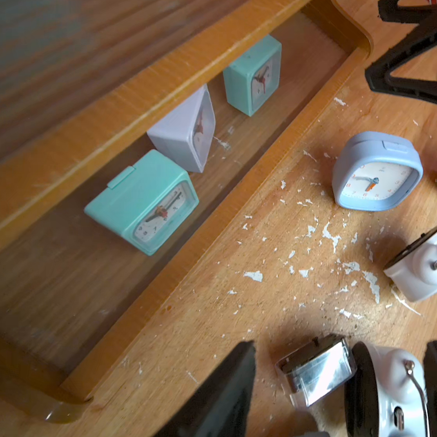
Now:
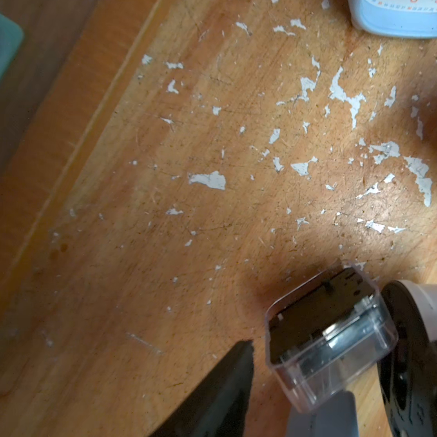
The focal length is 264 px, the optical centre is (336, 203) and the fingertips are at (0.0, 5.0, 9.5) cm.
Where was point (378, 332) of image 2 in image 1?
[345, 361]
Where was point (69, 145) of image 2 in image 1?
[202, 250]
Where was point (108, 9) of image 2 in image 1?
[233, 194]
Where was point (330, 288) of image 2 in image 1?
[317, 342]
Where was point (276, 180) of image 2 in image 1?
[289, 278]
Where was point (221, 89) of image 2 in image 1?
[268, 228]
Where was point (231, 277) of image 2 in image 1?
[255, 338]
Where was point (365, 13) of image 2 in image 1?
[341, 199]
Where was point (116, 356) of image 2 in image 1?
[175, 388]
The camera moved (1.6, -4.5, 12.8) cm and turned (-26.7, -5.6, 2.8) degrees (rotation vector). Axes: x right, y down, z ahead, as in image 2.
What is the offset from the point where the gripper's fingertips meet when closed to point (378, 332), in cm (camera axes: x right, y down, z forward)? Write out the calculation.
In image 1: (345, 361)
Lens distortion: small
Without the rotation = (345, 361) rotated by (26.7, 5.6, -2.8) degrees = (372, 222)
Shift in y = 222 − 332 = -110 px
Pixels from centre = 222 − 203 = 19 px
Depth = (focal length × move down − pixels from centre × move ahead) / shift = (264 × (-4.5) − 19 × 12.8) / (-110) = (-1188 − 243.2) / (-110) = -1431.2 / (-110) = 13.0 cm
Right of the camera ≈ 2.1 cm
Down from the camera ≈ 5.9 cm
From the fingertips = (right, down, depth) − fingertips = (2.1, 5.9, 13.0) − (0.0, 5.0, 9.5) = (2.1, 0.9, 3.5) cm
Between the fingers? no
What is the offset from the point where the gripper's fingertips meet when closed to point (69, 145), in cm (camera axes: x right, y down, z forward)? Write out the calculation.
In image 1: (202, 250)
Lens distortion: small
Without the rotation = (202, 250) rotated by (26.7, 5.6, -2.8) degrees = (230, 131)
Shift in x = 230 − 69 = 161 px
Pixels from centre = 230 − 336 = -106 px
Depth = (focal length × move right − pixels from centre × move ahead) / shift = (264 × 1.6 − (-106) × 12.8) / 161 = (422.4 − (-1356.8)) / 161 = 1779.2 / 161 = 11.1 cm
Right of the camera ≈ -11.3 cm
Down from the camera ≈ -2.3 cm
From the fingertips = (right, down, depth) − fingertips = (-11.3, -2.3, 11.1) − (0.0, 5.0, 9.5) = (-11.3, -7.3, 1.6) cm
Between the fingers? no
